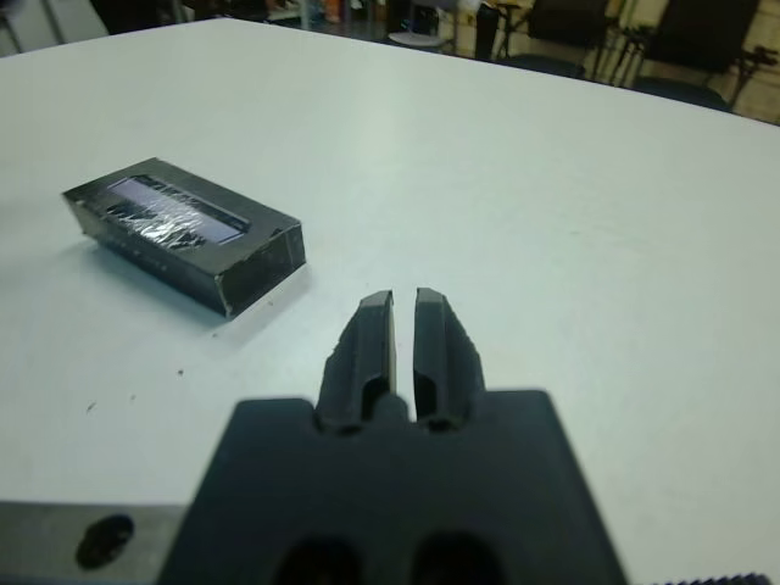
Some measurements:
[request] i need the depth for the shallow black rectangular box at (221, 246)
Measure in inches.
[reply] 6.6 inches
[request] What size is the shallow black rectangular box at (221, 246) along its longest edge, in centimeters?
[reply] 12.6 centimeters
